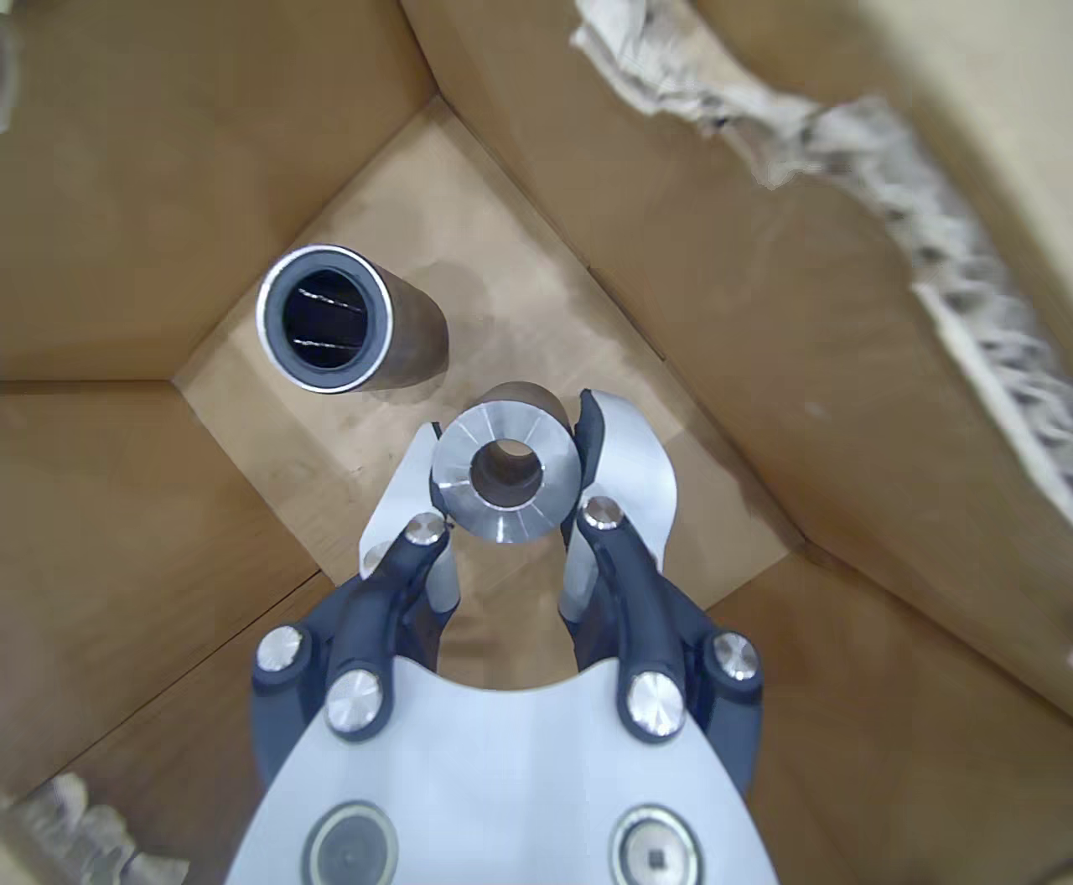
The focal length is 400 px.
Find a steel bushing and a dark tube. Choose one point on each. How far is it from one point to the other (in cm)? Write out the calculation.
Steel bushing: at (457, 478), depth ≈ 9.8 cm
Dark tube: at (412, 348), depth ≈ 15.6 cm
Gap in the image plane ≈ 5.1 cm
Depth gap = 15.6 − 9.8 = 5.8 cm
Total distance = √(gap in the image plane² + depth gap²) = √(5.1² + 5.8²) = 7.7 cm
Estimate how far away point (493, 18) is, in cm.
9.0
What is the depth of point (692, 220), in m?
0.085
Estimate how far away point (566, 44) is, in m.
0.074
